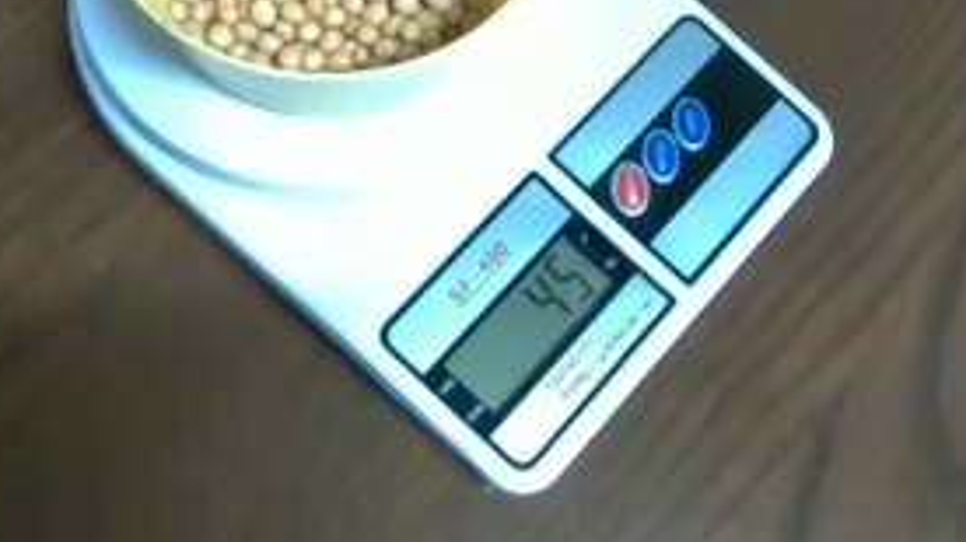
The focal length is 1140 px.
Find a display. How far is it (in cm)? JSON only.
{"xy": [547, 305], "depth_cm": 31.6}
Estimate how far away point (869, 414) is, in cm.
32.8
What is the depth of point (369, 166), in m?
0.31
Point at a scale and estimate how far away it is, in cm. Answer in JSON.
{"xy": [509, 225], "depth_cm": 32.0}
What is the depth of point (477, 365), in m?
0.31
